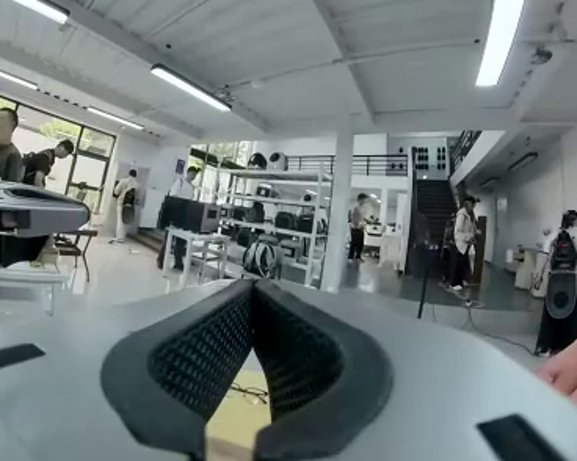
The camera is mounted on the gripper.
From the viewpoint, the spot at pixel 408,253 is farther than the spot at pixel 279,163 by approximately 0.97 metres.
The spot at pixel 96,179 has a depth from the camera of 4.48 metres.
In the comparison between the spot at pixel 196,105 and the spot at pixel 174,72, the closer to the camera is the spot at pixel 174,72.
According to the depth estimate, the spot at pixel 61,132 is 3.74 metres from the camera.
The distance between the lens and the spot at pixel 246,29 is 1.67 metres.
